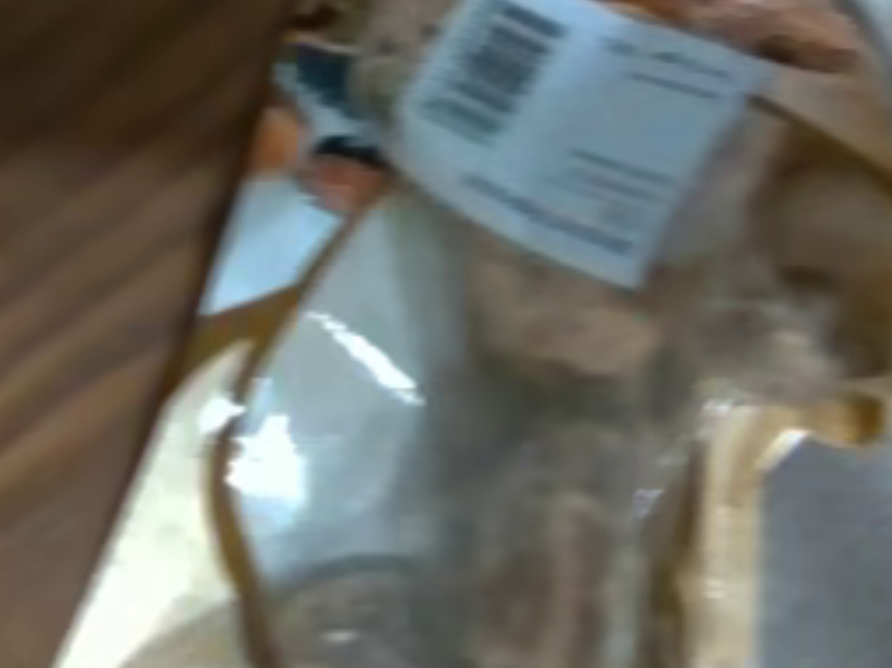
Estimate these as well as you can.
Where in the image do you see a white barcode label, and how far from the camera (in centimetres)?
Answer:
(568,124), 17.8 centimeters
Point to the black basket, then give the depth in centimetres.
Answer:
not in this picture
